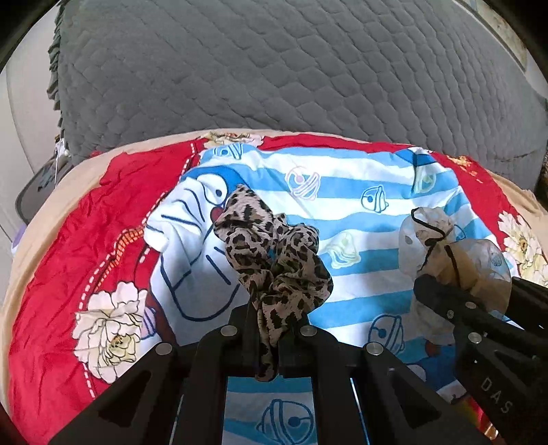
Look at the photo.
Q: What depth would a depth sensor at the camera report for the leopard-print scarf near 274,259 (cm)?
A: 10.4 cm
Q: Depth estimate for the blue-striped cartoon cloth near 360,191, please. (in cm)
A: 20.9 cm
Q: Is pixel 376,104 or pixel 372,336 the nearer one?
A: pixel 372,336
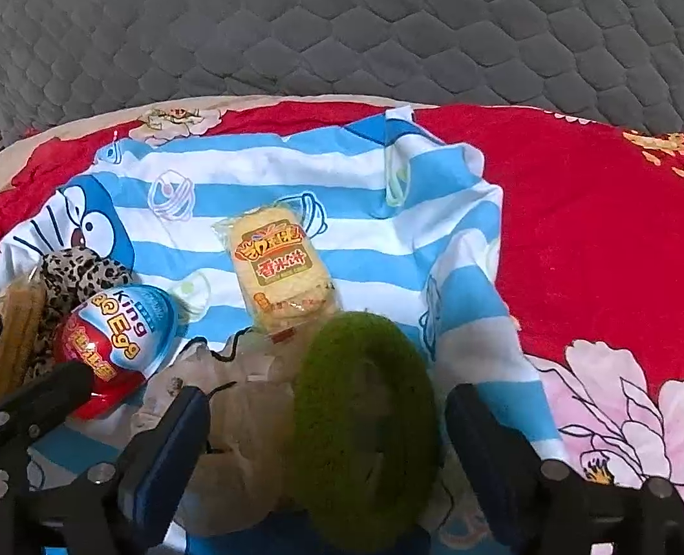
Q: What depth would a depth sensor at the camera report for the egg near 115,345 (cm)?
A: 15.6 cm
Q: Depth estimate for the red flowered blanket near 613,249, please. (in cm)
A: 20.0 cm
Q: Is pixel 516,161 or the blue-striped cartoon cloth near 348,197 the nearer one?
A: the blue-striped cartoon cloth near 348,197
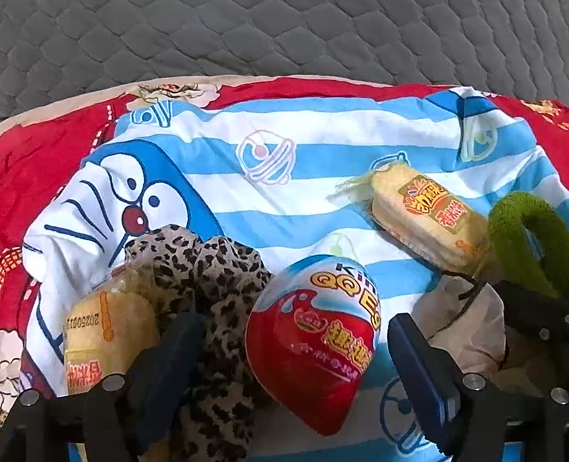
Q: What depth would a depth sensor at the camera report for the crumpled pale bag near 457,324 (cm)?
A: 10.9 cm
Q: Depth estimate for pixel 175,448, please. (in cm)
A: 9.5 cm
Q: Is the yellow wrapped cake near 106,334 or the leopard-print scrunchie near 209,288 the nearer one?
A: the yellow wrapped cake
